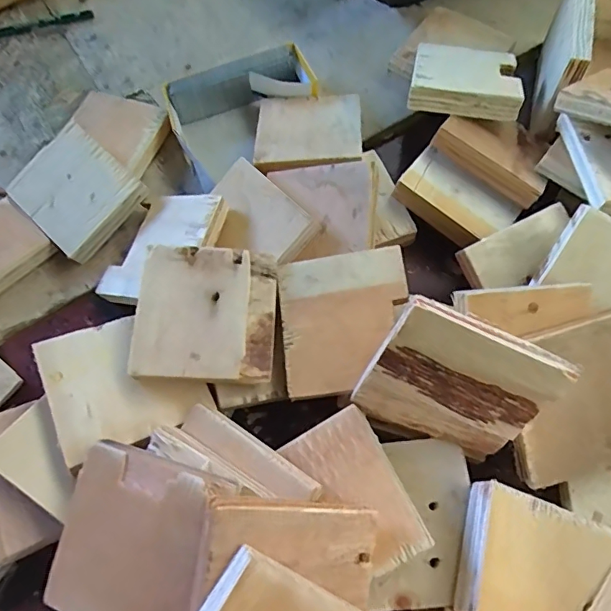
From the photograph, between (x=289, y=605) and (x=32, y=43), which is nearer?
(x=289, y=605)

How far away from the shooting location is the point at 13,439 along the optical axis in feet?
0.97

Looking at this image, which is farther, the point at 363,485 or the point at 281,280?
the point at 281,280

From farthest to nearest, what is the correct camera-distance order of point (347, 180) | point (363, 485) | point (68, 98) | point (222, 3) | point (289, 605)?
1. point (222, 3)
2. point (68, 98)
3. point (347, 180)
4. point (363, 485)
5. point (289, 605)

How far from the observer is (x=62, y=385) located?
300mm

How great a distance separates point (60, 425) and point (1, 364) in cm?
12.2

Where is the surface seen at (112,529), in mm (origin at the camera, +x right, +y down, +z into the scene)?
(-101, 117, 260)

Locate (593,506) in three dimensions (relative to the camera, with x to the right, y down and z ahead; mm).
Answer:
(179, 125, 308)

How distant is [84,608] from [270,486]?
0.11 metres

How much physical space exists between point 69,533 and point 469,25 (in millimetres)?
530

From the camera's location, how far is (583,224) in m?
0.32

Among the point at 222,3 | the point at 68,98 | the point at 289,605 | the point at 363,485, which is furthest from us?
the point at 222,3

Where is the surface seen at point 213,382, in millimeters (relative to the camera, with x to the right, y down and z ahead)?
(-60, 50, 323)

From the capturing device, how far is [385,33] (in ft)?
1.63

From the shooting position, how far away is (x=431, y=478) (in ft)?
0.98

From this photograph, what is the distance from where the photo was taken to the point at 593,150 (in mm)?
354

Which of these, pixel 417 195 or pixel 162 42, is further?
pixel 162 42

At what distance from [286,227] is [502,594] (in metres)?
0.26

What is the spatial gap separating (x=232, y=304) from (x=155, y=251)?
62mm

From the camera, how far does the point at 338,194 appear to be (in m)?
0.37

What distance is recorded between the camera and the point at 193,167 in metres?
0.44

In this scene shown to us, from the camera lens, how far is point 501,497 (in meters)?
0.27

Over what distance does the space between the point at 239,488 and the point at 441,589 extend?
12.7 centimetres
